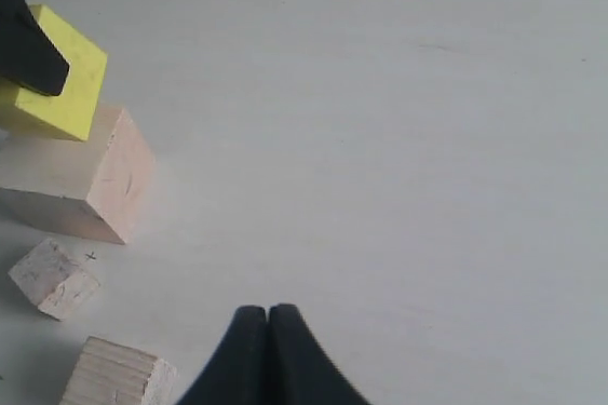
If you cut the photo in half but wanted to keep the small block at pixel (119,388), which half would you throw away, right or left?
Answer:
right
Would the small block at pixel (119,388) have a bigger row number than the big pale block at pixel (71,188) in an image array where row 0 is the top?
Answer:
yes
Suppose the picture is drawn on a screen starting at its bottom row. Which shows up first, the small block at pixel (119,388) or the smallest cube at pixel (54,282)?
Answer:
the small block
